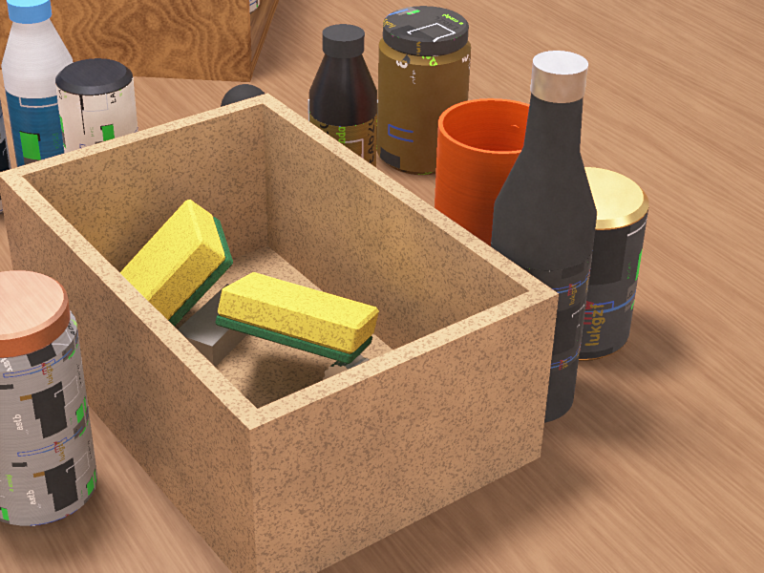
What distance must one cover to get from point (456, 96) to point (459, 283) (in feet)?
0.968

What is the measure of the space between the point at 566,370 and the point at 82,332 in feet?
0.964

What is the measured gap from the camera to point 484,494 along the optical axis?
0.780m

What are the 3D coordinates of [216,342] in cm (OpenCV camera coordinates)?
(-10.7, 3.6, 86.1)

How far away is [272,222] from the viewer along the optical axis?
97.2cm

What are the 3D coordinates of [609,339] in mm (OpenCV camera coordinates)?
(149, 35, 877)

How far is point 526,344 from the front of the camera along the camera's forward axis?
0.744 m

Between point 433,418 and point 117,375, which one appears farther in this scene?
point 117,375

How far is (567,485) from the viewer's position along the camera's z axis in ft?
2.584

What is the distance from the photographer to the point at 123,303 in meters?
0.726

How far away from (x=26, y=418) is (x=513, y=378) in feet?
0.872

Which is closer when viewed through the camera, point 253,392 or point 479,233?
point 253,392

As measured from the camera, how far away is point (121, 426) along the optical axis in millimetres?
800

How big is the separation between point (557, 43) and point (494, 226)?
572 mm

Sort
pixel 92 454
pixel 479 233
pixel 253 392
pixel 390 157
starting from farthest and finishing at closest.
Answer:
pixel 390 157
pixel 479 233
pixel 253 392
pixel 92 454

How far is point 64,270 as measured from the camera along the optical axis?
0.792 metres

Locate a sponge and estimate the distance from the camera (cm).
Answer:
(180,262), 84.0 cm

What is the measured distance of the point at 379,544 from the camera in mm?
745
